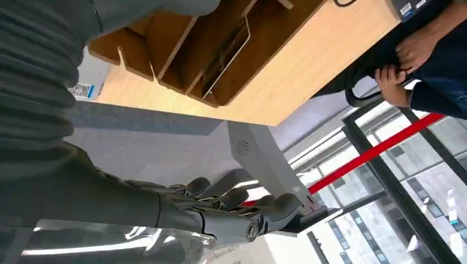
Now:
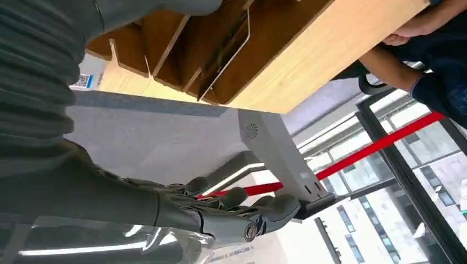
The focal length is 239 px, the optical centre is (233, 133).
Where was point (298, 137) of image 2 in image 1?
[288, 154]
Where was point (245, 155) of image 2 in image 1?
[237, 173]
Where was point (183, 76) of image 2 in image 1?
[185, 80]
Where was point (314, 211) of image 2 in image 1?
[308, 224]
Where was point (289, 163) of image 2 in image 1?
[281, 176]
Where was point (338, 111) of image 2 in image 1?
[326, 126]
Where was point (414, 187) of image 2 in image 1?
[403, 199]
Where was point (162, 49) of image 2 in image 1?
[168, 54]
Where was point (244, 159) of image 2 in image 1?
[236, 177]
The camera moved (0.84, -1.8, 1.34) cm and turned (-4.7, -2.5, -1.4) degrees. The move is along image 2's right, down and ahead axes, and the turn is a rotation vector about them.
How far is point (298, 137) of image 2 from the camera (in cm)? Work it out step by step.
Same point in image 1: (288, 154)
Lens distortion: small
With the camera's turn undone = (288, 154) rotated by (4.7, 2.5, 1.4) degrees = (299, 136)
Shift in x = 299 - 298 = 1 px, too small to triangulate
Depth by eye ≈ 304.7 cm
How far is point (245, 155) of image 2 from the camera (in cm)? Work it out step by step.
Same point in image 1: (237, 173)
Lens distortion: small
With the camera's turn undone = (237, 173) rotated by (4.7, 2.5, 1.4) degrees = (247, 153)
Shift in x = 247 - 245 = 2 px, too small to triangulate
Depth by eye ≈ 326.7 cm
